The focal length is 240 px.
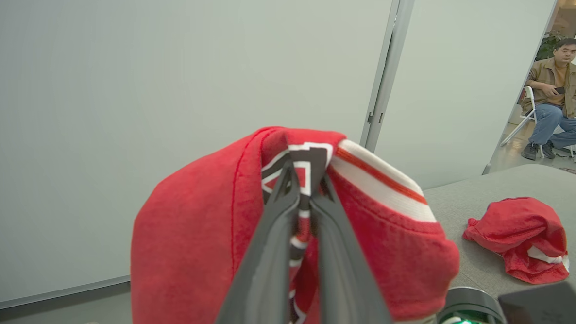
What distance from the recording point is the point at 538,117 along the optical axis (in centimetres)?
212.2

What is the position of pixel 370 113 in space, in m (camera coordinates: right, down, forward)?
(0.267, -0.157, 0.745)

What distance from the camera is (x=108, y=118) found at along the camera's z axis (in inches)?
17.36

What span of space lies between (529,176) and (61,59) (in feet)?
4.235

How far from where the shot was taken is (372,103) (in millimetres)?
723

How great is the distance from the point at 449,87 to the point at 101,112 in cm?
104.4

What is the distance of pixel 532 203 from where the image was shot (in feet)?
1.172

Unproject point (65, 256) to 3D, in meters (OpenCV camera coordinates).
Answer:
(-0.479, 0.205, 0.512)

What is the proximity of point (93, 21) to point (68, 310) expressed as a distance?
0.653 m

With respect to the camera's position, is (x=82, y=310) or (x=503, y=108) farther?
(x=503, y=108)

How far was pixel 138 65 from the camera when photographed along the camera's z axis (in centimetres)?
42.4

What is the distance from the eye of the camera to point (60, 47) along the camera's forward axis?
0.365 metres

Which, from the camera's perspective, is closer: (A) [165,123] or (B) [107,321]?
(A) [165,123]

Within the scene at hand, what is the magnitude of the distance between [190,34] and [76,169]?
1.103 feet

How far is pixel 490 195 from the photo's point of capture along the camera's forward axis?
1.931ft

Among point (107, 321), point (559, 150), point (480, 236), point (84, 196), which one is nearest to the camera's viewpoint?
point (480, 236)

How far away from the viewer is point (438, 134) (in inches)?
36.76

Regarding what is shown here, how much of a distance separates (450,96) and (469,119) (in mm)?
219

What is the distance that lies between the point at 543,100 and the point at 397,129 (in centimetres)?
258.5

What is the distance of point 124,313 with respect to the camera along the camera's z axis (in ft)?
1.908

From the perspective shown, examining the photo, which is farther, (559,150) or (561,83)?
(559,150)

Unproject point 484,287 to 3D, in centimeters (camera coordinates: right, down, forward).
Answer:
(31.7, 20.3, 36.3)

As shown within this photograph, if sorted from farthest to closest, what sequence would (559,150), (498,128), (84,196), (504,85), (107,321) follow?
(559,150)
(498,128)
(504,85)
(107,321)
(84,196)
